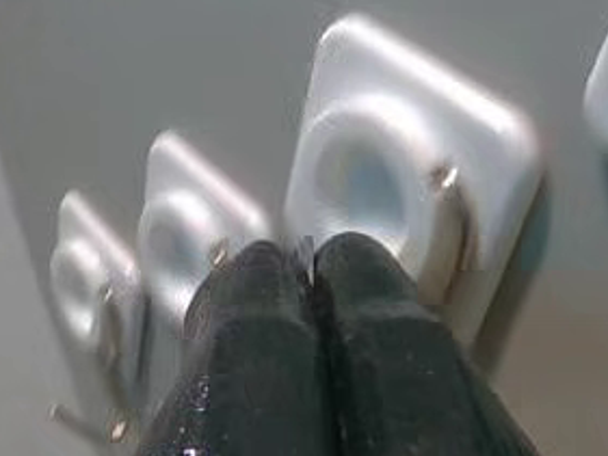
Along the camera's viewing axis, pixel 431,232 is 0.121 m out.
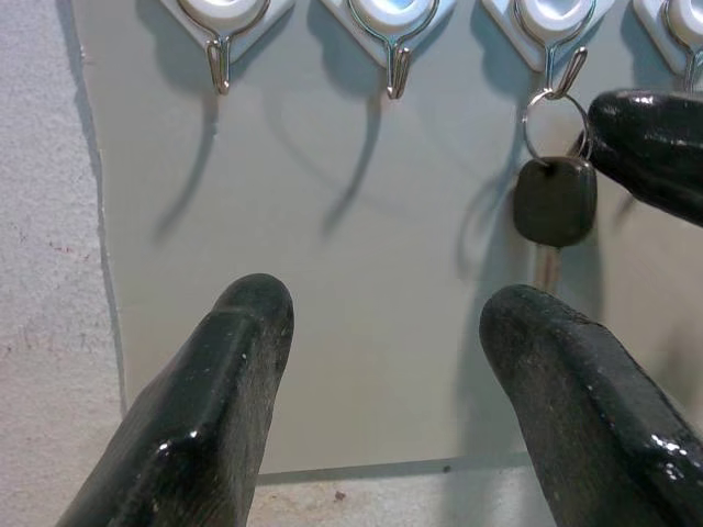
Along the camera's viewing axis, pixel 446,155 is 0.180 m out.
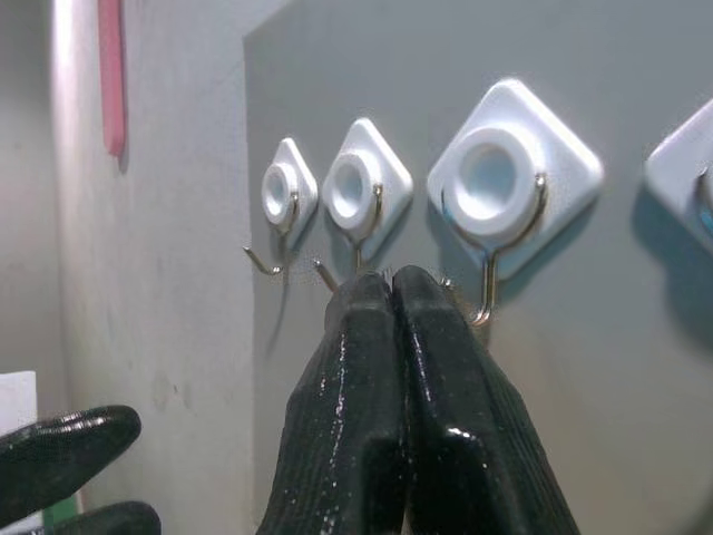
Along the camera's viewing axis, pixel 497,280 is 0.127 m out.
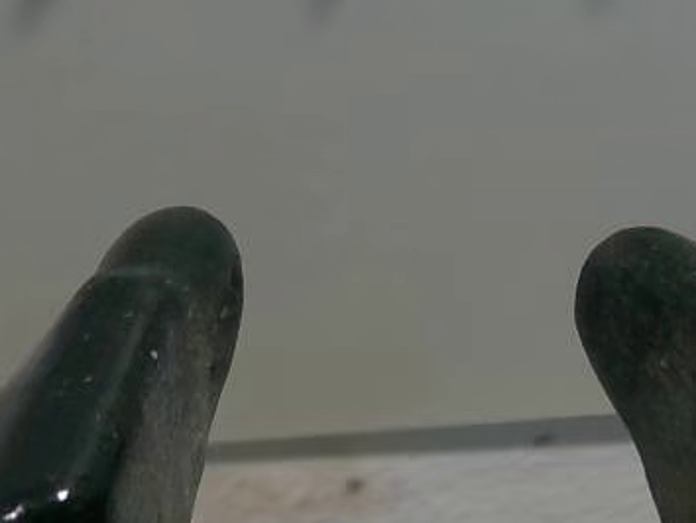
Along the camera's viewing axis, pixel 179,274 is 0.081 m out.
